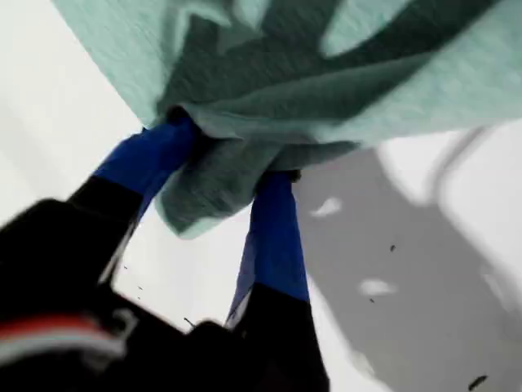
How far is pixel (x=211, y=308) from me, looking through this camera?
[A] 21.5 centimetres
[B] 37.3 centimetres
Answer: [A] 21.5 centimetres
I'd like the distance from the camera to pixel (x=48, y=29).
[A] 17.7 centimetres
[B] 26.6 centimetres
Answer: [A] 17.7 centimetres
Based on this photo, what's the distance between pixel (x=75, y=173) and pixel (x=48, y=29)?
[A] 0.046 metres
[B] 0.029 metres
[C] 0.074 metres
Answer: [C] 0.074 metres
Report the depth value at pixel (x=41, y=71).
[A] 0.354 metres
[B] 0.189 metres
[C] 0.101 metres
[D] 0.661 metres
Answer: [B] 0.189 metres
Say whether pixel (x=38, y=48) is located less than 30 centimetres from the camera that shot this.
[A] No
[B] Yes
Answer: [B] Yes
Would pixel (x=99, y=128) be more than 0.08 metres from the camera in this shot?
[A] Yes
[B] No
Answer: [A] Yes
